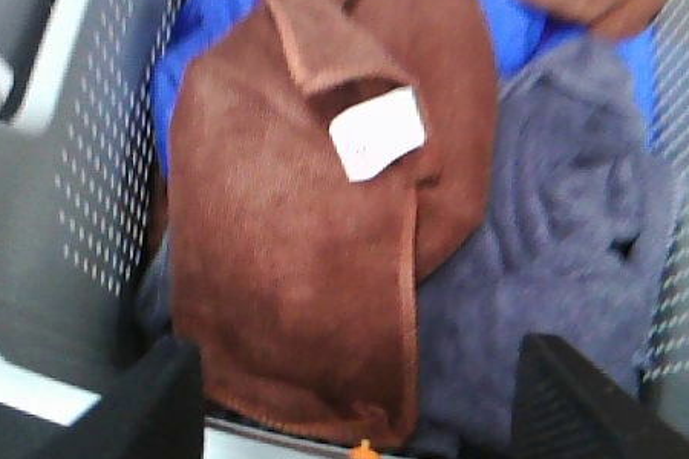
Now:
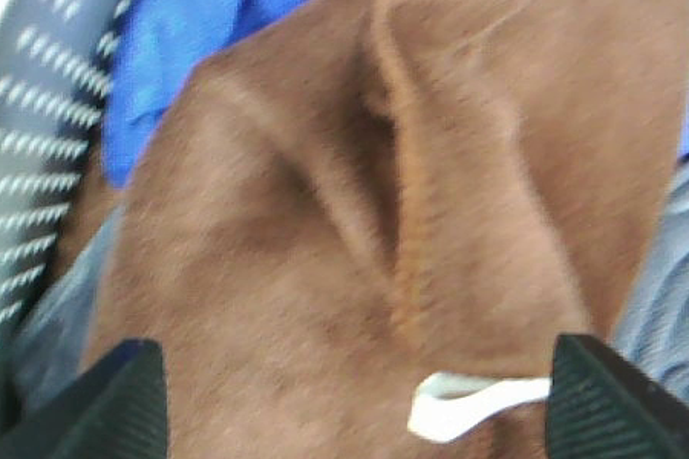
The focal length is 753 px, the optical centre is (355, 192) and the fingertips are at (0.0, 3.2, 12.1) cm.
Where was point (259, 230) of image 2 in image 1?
[243, 128]
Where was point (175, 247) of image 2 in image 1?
[199, 148]
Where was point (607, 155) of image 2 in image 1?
[448, 62]
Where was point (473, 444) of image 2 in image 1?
[403, 195]
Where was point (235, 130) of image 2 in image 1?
[215, 84]
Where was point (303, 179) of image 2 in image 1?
[261, 97]
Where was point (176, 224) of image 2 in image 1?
[197, 137]
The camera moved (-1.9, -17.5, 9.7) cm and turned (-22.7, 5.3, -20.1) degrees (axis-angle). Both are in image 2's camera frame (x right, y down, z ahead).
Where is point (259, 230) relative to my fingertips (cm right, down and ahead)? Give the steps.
Match in image 1: (243, 128)
Lens distortion: small
With the camera's turn undone = (243, 128) rotated by (22.7, -5.3, 20.1) degrees = (242, -255)
Parallax in y = -255 − 230 = -485 px
Pixels from centre = -255 − 192 = -447 px
Depth = (focal length × move down − pixels from centre × move ahead) / parallax = (753 × (-17.5) − (-447) × 9.7) / (-485) = (-13177.5 − (-4335.9)) / (-485) = -8841.6 / (-485) = 18.2 cm
Right of the camera = (x − centre x) × depth / focal length = (259 − 355) × 18.2 / 753 = -2.3 cm
Down from the camera = (y − centre y) × depth / focal length = (230 − 192) × 18.2 / 753 = 0.9 cm
From the fingertips = (right, down, depth) − fingertips = (-2.3, 0.9, 18.2) − (0.0, 3.2, 12.1) = (-2.3, -2.3, 6.1) cm
Between the fingers? no
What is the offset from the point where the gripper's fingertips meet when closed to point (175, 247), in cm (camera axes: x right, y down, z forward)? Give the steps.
Match in image 1: (199, 148)
Lens distortion: small
With the camera's turn undone = (199, 148) rotated by (22.7, -5.3, 20.1) degrees = (187, -251)
Parallax in y = -251 − 247 = -498 px
Pixels from centre = -251 − 192 = -443 px
Depth = (focal length × move down − pixels from centre × move ahead) / parallax = (753 × (-17.5) − (-443) × 9.7) / (-498) = (-13177.5 − (-4297.1)) / (-498) = -8880.4 / (-498) = 17.8 cm
Right of the camera = (x − centre x) × depth / focal length = (175 − 355) × 17.8 / 753 = -4.3 cm
Down from the camera = (y − centre y) × depth / focal length = (247 − 192) × 17.8 / 753 = 1.3 cm
From the fingertips = (right, down, depth) − fingertips = (-4.3, 1.3, 17.8) − (0.0, 3.2, 12.1) = (-4.3, -1.9, 5.7) cm
Between the fingers? no
